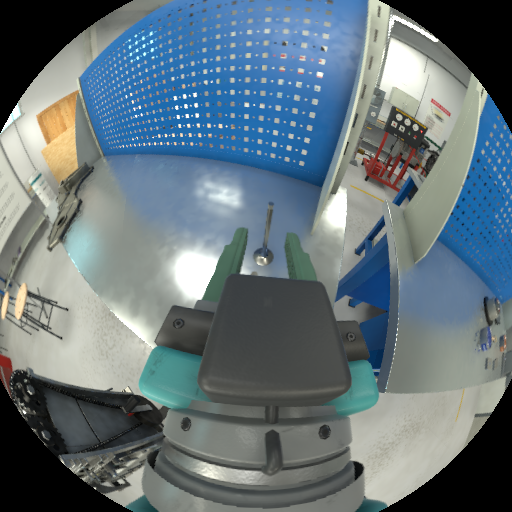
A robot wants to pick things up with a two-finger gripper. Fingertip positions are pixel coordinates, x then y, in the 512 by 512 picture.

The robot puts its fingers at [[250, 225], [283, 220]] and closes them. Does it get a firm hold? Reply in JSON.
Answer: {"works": true}

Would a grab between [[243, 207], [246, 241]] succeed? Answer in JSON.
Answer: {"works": false, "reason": "misses"}

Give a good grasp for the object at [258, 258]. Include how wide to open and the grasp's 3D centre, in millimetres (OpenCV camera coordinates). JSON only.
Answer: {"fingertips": [[255, 222], [280, 225]], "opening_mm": 28, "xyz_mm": [14, -36, 191]}

